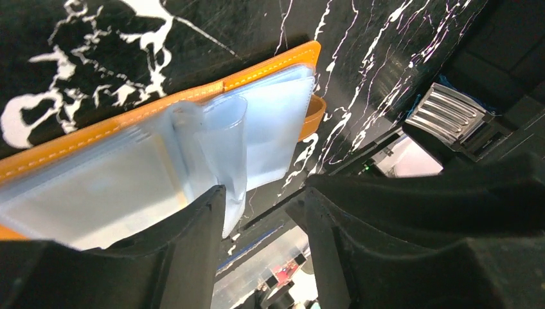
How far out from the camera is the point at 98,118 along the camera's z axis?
9.7 centimetres

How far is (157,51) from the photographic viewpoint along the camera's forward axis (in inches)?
3.67

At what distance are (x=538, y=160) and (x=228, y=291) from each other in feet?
1.632

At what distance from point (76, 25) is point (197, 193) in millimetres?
96

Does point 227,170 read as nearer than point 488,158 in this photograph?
Yes

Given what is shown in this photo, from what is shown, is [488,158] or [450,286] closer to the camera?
[450,286]

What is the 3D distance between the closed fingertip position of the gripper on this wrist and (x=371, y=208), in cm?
7.0

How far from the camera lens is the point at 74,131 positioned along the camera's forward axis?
0.094 metres

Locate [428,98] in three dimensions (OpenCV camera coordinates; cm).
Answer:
(20.0, -7.3, 34.1)

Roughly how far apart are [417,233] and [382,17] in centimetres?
12.7

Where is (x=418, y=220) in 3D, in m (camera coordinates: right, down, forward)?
(0.085, 0.035, 0.155)

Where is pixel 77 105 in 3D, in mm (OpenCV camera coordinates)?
(-61, -17, 89)

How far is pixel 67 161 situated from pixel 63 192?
0.49 inches

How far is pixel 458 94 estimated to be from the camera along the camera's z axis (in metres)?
0.320

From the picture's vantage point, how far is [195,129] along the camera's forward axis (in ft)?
0.382

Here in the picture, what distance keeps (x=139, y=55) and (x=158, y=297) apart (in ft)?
0.238

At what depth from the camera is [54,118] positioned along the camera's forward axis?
87 mm

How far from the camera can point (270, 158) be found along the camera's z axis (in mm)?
179

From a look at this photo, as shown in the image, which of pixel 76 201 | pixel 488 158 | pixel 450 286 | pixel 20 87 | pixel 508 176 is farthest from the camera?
pixel 488 158

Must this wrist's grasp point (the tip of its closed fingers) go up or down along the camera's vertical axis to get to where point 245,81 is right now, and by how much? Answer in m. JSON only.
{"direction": "up", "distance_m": 0.052}

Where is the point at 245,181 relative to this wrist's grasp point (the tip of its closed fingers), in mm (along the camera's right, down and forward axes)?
(-10, -4, 7)

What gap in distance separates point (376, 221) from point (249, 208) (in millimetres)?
134

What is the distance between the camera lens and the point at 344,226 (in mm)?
88

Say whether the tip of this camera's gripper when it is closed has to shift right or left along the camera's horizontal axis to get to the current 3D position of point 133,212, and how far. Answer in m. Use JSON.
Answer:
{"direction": "left", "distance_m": 0.061}

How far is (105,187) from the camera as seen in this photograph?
0.110m

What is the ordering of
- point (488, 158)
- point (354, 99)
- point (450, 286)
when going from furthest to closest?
point (488, 158) → point (354, 99) → point (450, 286)

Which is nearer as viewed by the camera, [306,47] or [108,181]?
[108,181]
